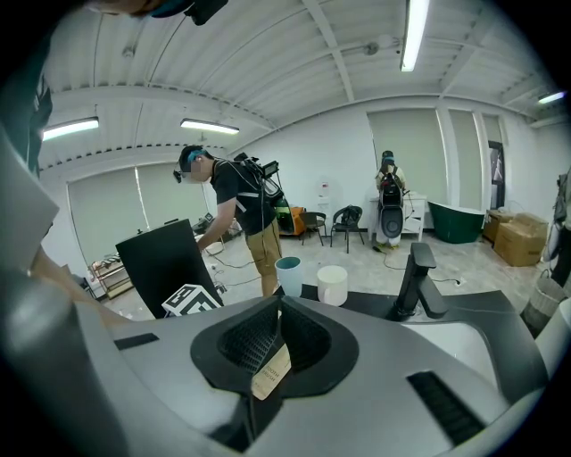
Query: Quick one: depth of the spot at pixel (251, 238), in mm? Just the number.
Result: 1050
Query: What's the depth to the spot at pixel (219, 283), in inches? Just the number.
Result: 74.9
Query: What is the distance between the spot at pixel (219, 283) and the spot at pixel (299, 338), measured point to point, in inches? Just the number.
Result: 87.1
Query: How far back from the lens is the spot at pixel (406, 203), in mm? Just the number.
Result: 1780
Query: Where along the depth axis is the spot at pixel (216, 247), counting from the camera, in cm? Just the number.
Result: 304.2
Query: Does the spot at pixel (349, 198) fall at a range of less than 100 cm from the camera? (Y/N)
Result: N.
